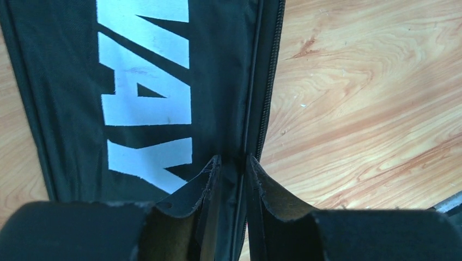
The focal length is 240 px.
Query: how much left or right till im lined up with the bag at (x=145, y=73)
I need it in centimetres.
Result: Probably 5.5 centimetres to the left.
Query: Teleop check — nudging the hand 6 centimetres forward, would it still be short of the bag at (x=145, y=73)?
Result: No.
